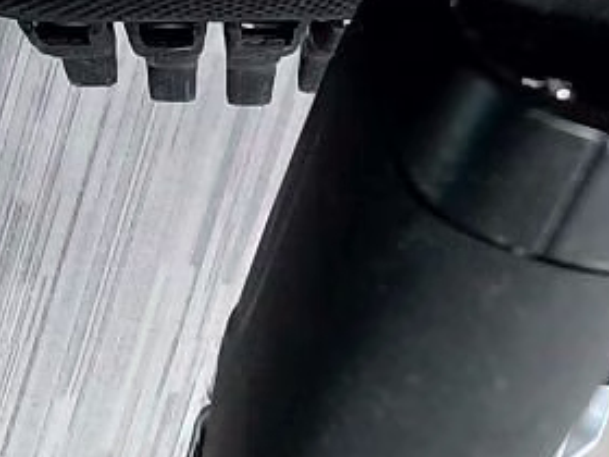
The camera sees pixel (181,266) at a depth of 1.14 m.
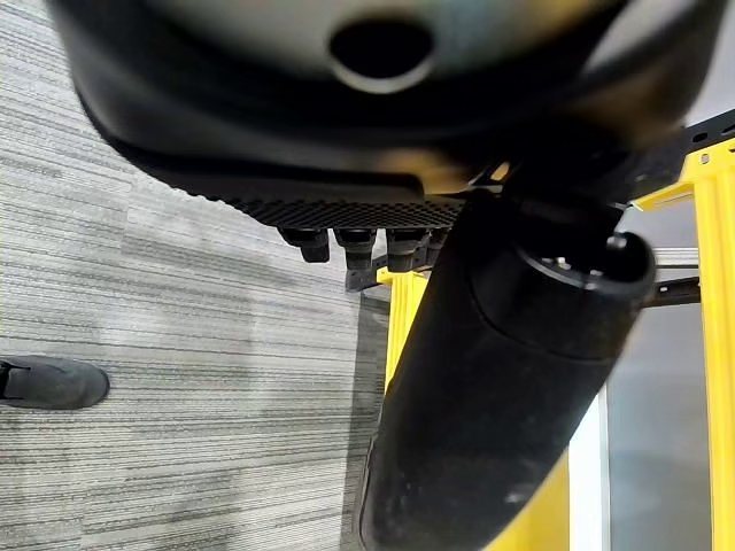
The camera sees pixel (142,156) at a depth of 0.06 m.
